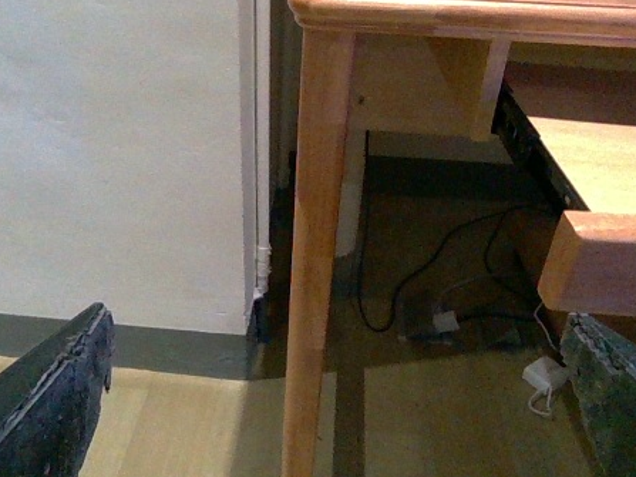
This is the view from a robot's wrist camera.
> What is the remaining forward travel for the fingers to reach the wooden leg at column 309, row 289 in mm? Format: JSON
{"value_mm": 346}
